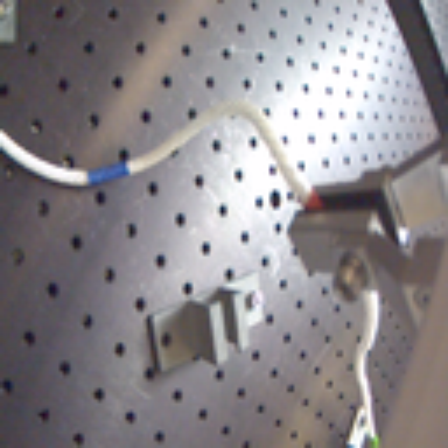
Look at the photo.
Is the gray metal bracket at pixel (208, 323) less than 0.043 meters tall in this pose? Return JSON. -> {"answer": true}
